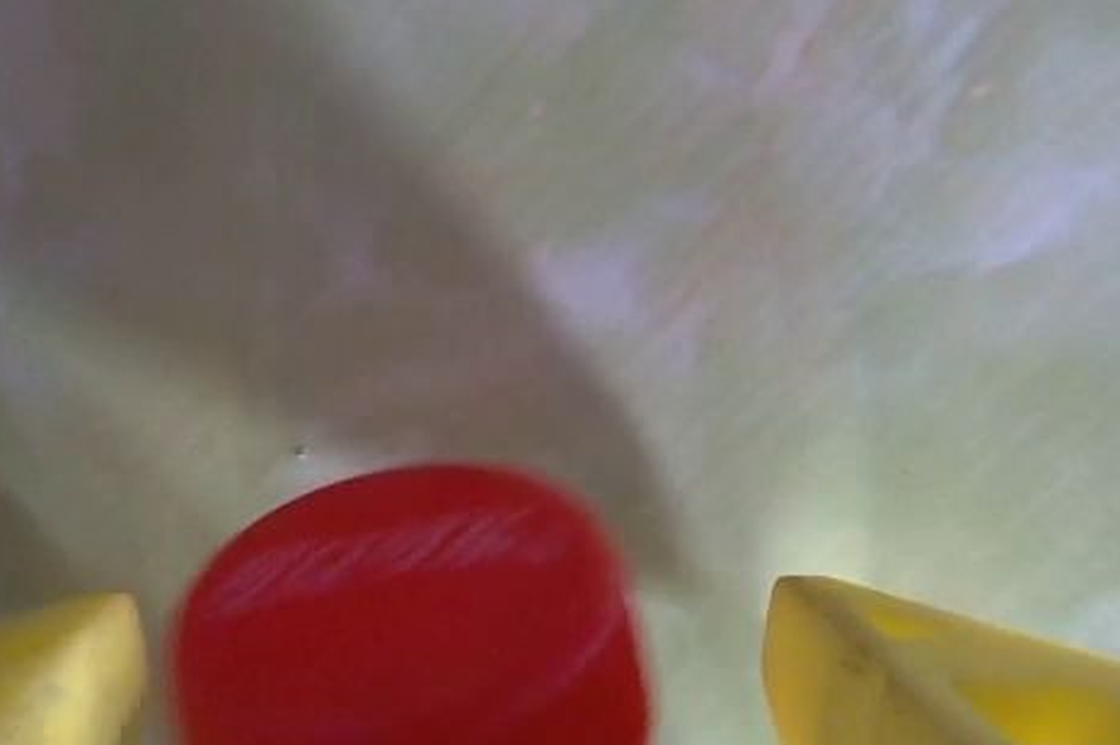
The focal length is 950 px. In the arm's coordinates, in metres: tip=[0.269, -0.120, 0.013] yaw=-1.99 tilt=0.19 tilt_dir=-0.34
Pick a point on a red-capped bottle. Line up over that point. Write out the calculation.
Red-capped bottle: at (407, 654)
Where the gripper would land: (455, 631)
Gap right in the image ≈ -0.004 m
Gap up in the image ≈ 0.004 m
Image right, in the arm's axes = (cos(yaw), sin(yaw)) = (cos(-1.99), sin(-1.99)) = (-0.407, -0.913)
Image up, in the arm's axes = (-sin(yaw), cos(yaw)) = (0.913, -0.407)
Move = gap right × image right + gap up × image up = -0.004 × (-0.407, -0.913) + 0.004 × (0.913, -0.407) = (0.005, 0.002) m
Target = tip + move = (0.269, -0.120) + (0.005, 0.002) = (0.274, -0.118) m
Distance to move = √(0.005² + 0.002²) = 0.005 m
Lined up before the move (within 0.02 m)? 0.005 < 0.02, so yes
